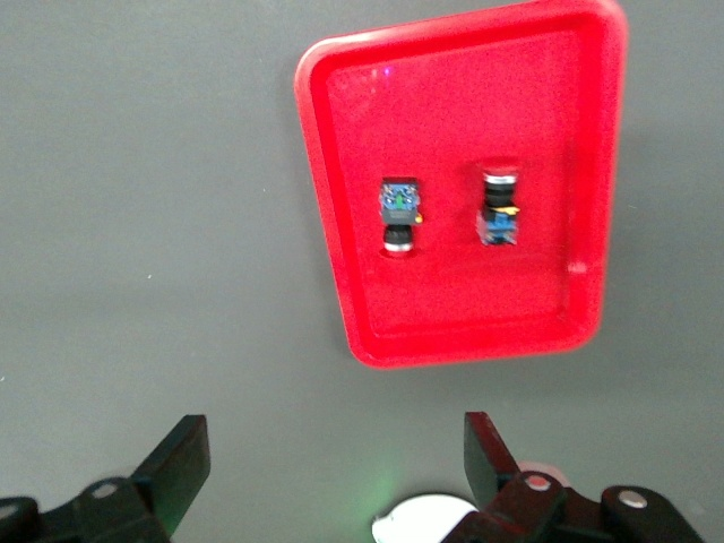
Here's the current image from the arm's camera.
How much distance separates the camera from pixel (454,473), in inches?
~23.4 inches
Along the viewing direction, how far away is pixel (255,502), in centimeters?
~63.7 centimeters
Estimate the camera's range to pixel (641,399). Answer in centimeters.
~52.7 centimeters
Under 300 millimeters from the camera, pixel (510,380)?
no
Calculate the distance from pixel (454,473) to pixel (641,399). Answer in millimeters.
~254 millimeters
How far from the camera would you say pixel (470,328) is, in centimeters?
~49.2 centimeters
